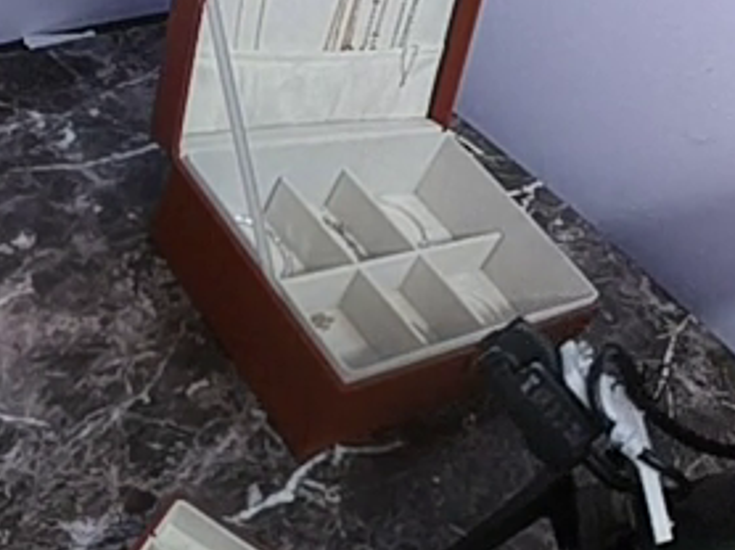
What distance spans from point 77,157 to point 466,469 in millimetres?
307

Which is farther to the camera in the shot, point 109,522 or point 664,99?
point 664,99

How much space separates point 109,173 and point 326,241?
0.477 ft

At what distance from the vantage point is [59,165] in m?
0.54

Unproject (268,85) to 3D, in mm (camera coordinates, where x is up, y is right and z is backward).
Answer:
(114, -59, -536)

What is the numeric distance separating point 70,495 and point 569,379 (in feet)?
0.74

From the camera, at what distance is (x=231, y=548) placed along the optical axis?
1.241ft

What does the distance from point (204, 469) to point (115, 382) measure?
0.211ft

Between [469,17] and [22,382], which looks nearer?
[22,382]

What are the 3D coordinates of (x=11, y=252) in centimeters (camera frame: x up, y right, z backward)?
(1.3, -19.5, -47.4)

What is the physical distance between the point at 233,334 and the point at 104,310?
0.07m

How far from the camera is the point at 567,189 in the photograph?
34.04 inches

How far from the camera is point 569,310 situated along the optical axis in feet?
1.81

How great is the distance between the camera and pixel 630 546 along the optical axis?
0.31m

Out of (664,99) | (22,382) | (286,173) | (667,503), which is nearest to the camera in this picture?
(667,503)

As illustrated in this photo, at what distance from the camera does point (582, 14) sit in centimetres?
80.3

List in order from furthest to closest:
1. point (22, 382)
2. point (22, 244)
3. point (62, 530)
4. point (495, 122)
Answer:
point (495, 122), point (22, 244), point (22, 382), point (62, 530)

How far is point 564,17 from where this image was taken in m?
0.81

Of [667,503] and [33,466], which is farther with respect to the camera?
[33,466]

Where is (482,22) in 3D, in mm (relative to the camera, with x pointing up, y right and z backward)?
(247, 114, -865)

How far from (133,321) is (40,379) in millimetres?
68

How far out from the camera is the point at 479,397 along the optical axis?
552mm

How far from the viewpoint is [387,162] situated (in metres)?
0.63
